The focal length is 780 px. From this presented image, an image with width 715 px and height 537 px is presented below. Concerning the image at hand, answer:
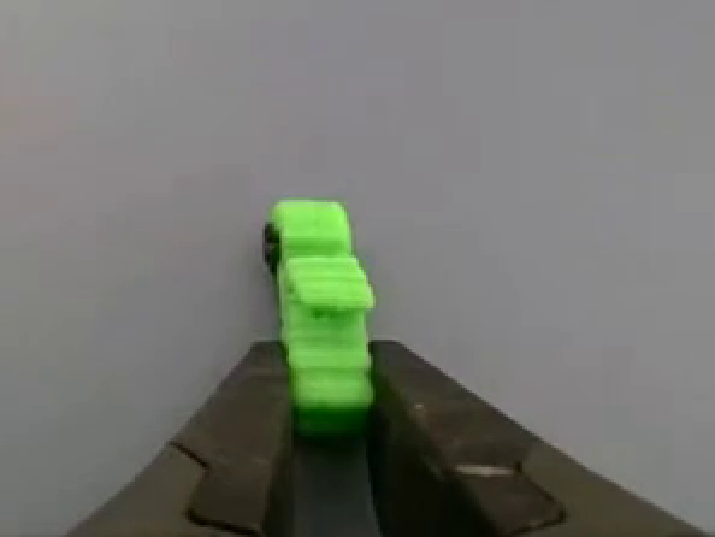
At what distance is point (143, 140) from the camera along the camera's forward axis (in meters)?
0.123

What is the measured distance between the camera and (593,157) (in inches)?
5.37

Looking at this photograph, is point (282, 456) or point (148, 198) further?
point (148, 198)

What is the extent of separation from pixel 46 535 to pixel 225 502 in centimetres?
4.5

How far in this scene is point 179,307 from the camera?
0.366 feet

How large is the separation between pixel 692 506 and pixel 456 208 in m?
0.053

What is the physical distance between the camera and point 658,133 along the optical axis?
14.1cm

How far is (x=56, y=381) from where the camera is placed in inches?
4.07

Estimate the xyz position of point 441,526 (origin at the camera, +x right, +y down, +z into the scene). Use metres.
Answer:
(0.007, 0.024, 0.075)

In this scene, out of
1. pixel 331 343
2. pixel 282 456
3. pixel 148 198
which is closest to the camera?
pixel 282 456

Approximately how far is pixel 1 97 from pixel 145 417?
60 mm

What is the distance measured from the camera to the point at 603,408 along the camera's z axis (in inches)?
4.59

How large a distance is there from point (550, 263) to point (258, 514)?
7.6 centimetres

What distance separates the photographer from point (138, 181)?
0.119 meters

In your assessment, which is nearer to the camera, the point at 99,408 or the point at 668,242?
the point at 99,408

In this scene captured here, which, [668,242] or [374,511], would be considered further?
[668,242]

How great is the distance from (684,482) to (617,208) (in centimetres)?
4.3

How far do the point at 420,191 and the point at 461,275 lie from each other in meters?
0.016

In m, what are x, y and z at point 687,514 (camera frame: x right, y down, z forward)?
(0.043, 0.033, 0.112)

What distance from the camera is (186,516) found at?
60mm

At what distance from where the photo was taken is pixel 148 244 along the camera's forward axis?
0.377 feet

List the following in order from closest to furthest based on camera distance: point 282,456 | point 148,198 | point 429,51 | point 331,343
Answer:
point 282,456 → point 331,343 → point 148,198 → point 429,51

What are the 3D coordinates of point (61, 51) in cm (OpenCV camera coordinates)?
(-5.1, -3.7, 12.8)
